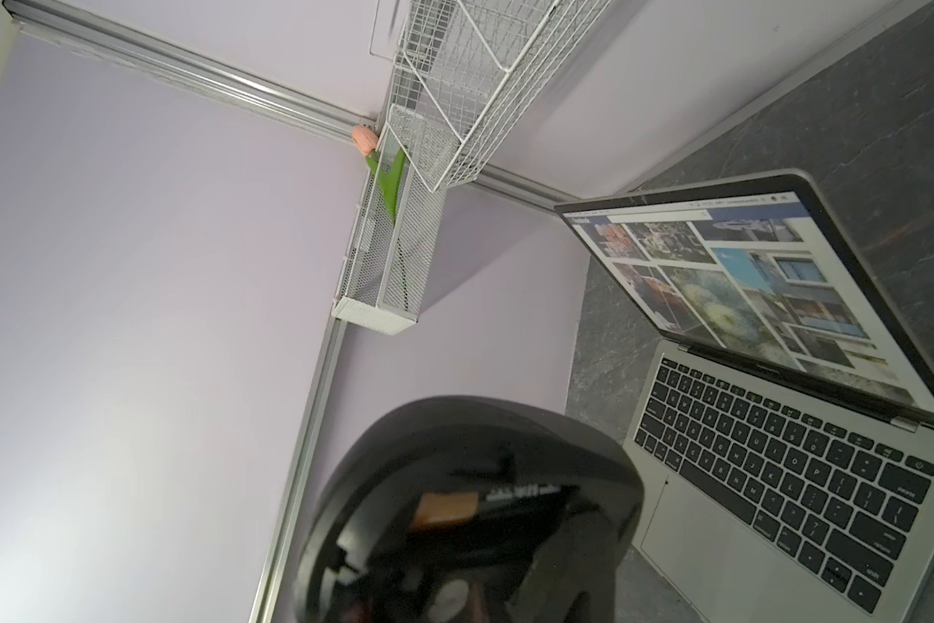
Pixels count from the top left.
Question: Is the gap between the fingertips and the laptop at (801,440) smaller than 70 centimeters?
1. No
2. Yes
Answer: 2

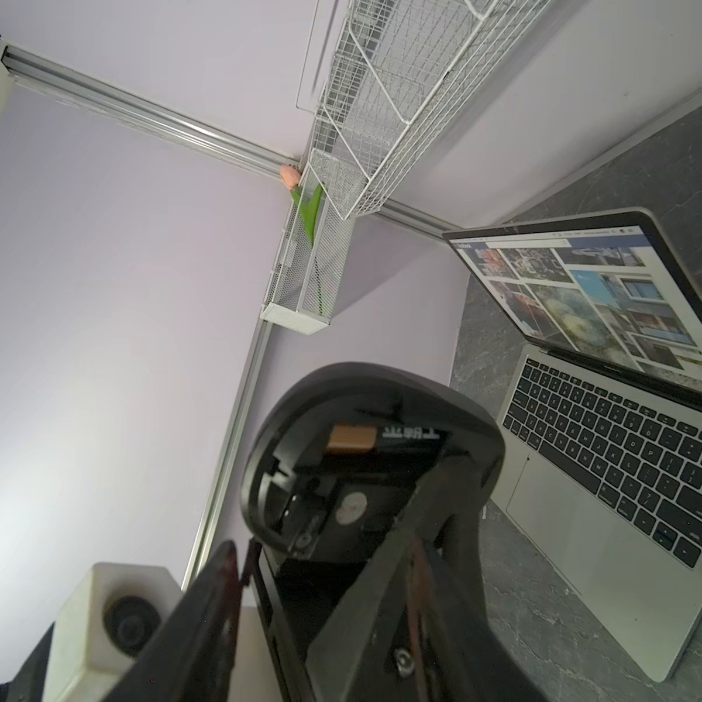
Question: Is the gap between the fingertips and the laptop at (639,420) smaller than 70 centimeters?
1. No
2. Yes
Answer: 2

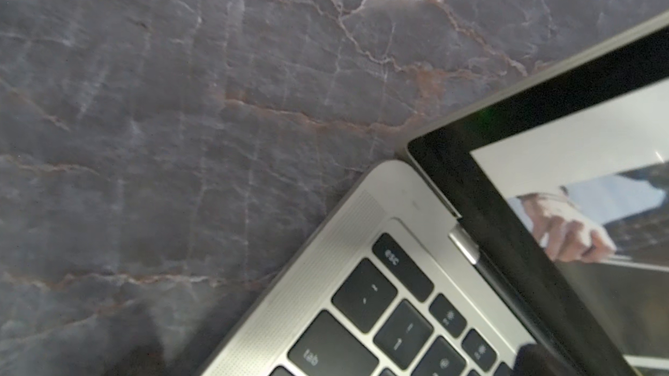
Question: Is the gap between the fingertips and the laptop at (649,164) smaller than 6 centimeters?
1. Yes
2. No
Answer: 2

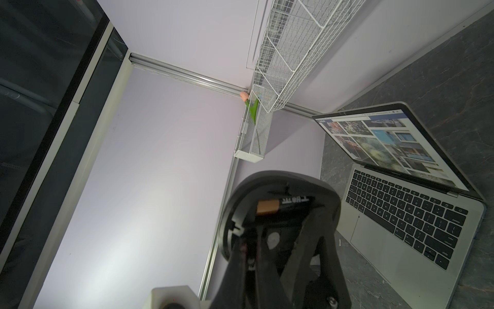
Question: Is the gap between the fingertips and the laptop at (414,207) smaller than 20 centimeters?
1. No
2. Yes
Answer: 1

